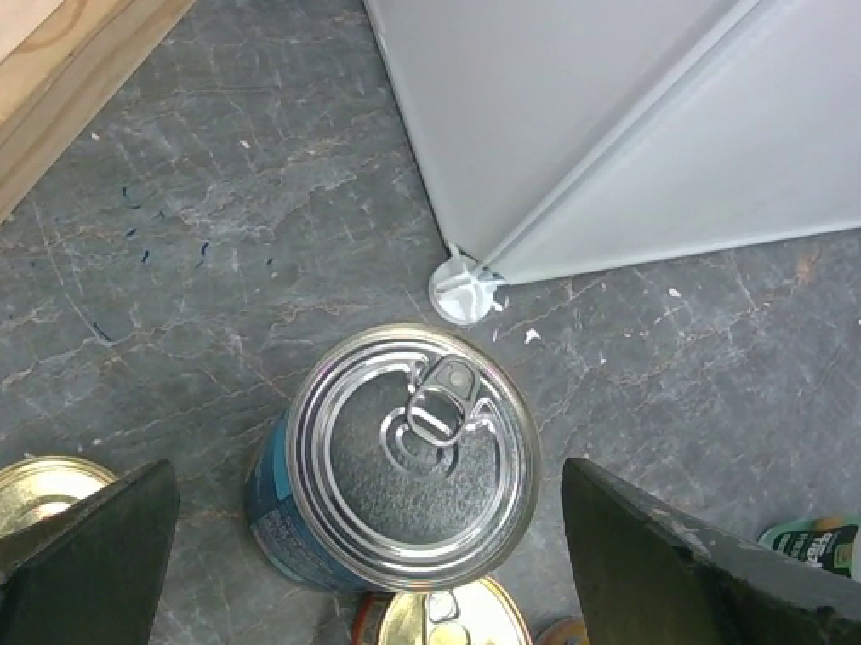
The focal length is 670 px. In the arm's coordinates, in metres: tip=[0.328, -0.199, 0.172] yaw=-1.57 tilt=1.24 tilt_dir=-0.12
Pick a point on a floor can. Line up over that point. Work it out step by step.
Floor can: pixel (393, 482)
Spot straight below the gripper: (312, 510)
Offset right in the image ≈ 0.026 m
Offset up in the image ≈ 0.009 m
Image right, in the arm's axes = (cos(yaw), sin(yaw)) = (cos(-1.57), sin(-1.57)) = (0.001, -1.000)
Image up, in the arm's axes = (-sin(yaw), cos(yaw)) = (1.000, 0.001)
Move = offset right · image right + offset up · image up = 0.026 · (0.001, -1.000) + 0.009 · (1.000, 0.001) = (0.009, -0.026) m
Target = tip + move = (0.328, -0.199) + (0.009, -0.026) = (0.337, -0.225) m
Distance to move = √(0.009² + (-0.026)²) = 0.028 m
Lined up before the move (within 0.02 m)? 0.028 ≥ 0.02, so no
